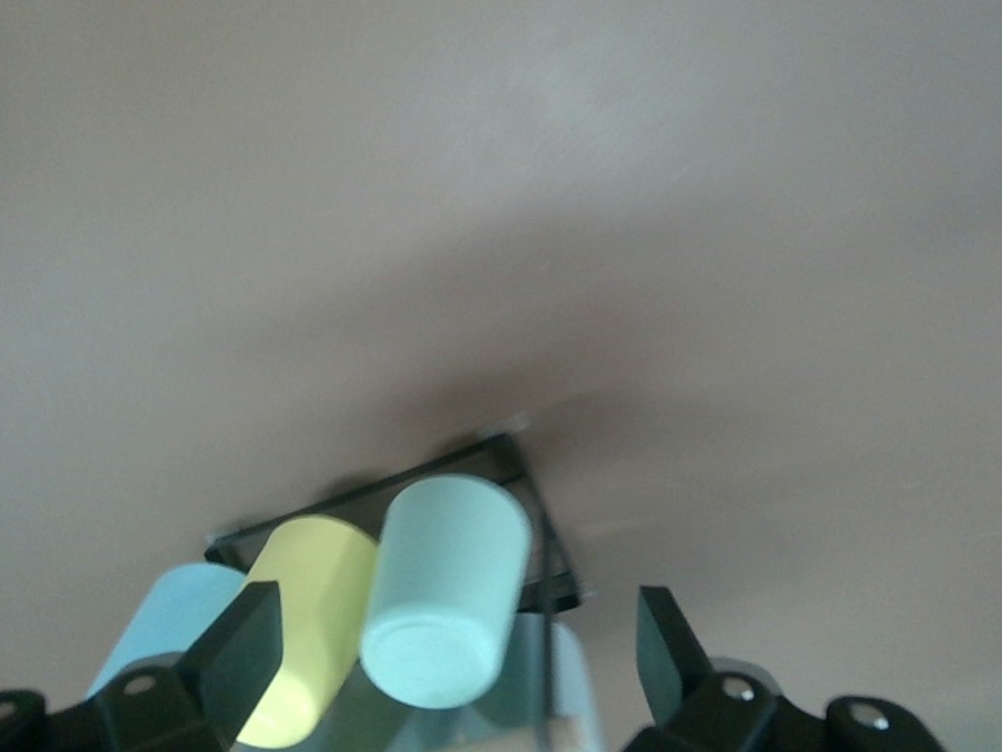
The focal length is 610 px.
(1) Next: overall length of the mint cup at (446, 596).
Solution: 10.3 centimetres
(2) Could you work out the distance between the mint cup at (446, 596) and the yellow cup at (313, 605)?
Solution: 7.5 centimetres
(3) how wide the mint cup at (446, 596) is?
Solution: 6.4 centimetres
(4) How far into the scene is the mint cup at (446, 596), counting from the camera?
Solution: 24.5 centimetres
